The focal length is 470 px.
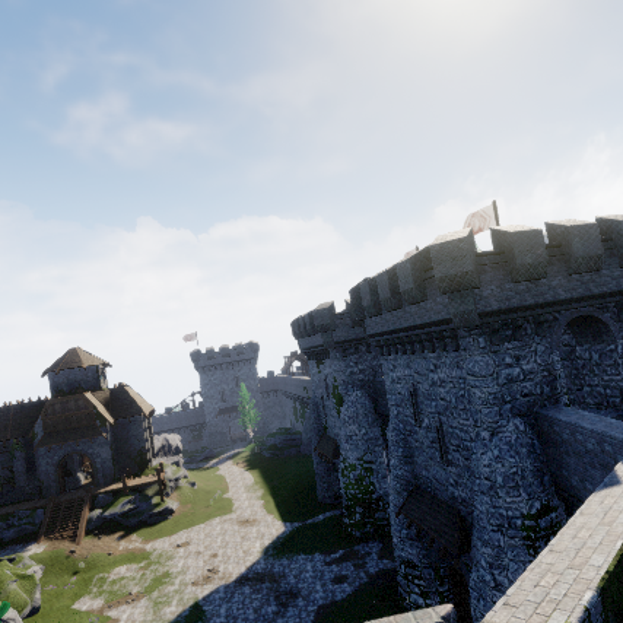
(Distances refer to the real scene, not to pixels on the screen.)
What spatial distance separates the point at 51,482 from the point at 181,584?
21.5 meters

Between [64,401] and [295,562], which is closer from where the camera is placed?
[295,562]

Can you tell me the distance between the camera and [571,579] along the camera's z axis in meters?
5.87

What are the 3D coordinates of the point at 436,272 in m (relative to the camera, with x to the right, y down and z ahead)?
(4.54, -1.37, 16.42)

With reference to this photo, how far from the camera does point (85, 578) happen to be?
34163mm

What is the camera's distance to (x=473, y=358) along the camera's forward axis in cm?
1677

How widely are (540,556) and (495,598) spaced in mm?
11532

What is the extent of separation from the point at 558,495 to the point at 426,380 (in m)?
6.75

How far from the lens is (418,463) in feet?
74.8

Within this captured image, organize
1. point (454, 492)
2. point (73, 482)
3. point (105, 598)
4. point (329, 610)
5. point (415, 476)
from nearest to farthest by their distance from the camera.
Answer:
point (454, 492) → point (415, 476) → point (329, 610) → point (105, 598) → point (73, 482)

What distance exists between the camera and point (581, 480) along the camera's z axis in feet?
46.3

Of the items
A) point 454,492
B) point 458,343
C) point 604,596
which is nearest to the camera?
point 604,596

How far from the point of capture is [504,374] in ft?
54.8

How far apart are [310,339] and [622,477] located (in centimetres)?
3244

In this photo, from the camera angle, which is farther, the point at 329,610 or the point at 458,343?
the point at 329,610

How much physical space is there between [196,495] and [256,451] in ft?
69.0

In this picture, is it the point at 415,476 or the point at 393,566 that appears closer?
the point at 415,476

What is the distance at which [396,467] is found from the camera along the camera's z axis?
79.9 ft

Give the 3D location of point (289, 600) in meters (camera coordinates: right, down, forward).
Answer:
(-1.15, 16.68, 26.69)

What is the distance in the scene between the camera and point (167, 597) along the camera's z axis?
29177mm

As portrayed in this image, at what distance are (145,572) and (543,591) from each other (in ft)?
114

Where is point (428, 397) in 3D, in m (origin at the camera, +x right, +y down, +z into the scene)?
(5.35, 3.92, 20.69)

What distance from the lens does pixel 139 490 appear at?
4638 centimetres
